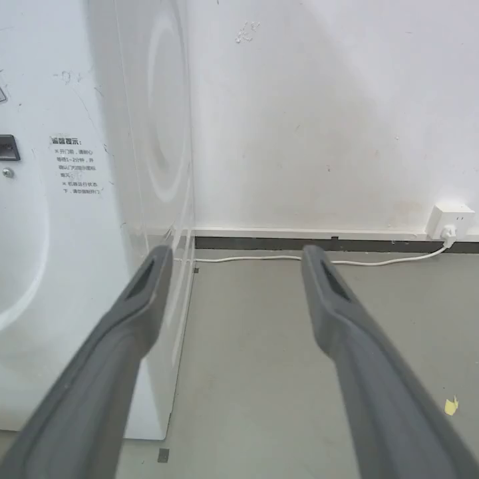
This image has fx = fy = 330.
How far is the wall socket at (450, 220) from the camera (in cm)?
84.4
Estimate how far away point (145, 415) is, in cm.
45.4
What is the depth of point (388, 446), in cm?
5.5
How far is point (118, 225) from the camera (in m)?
0.280
